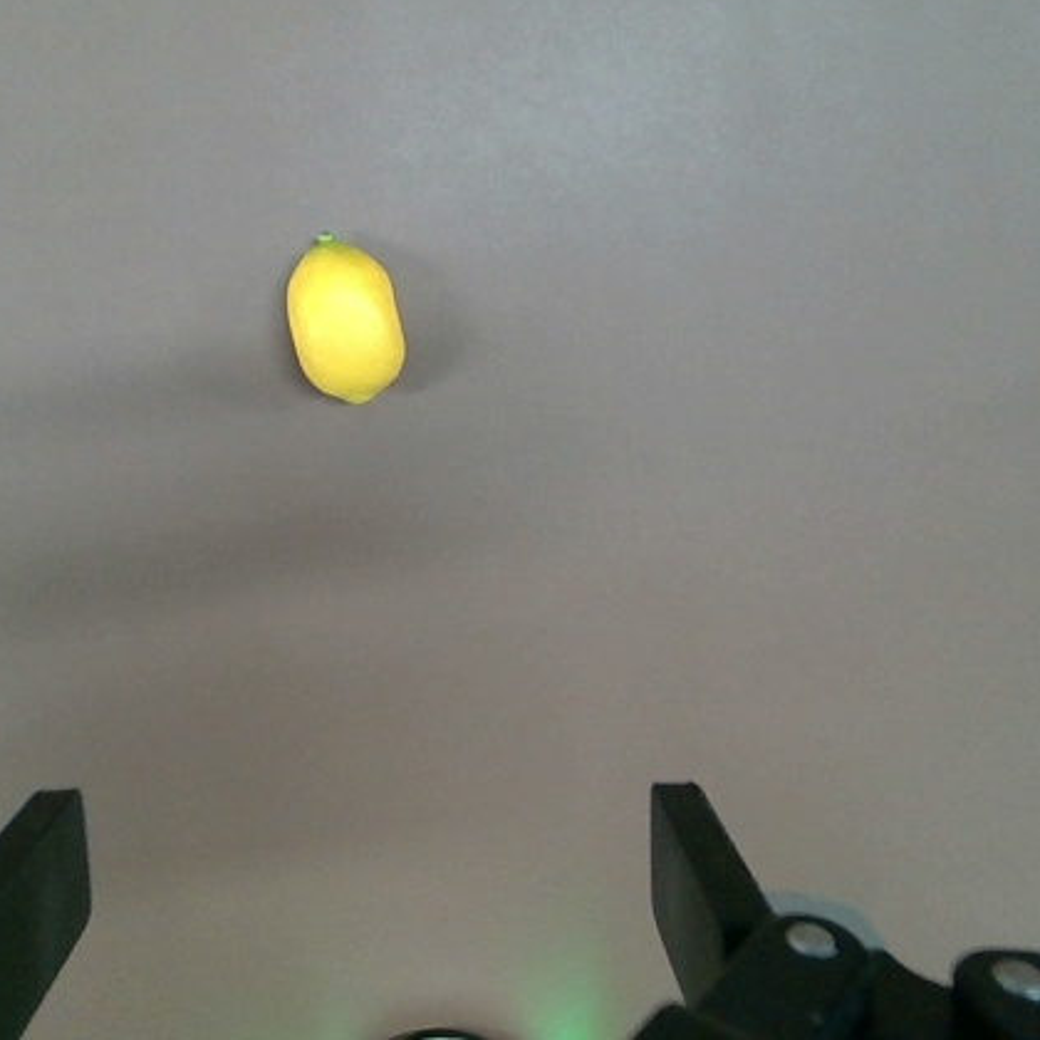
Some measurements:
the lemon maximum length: 9 cm
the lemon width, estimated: 6 cm
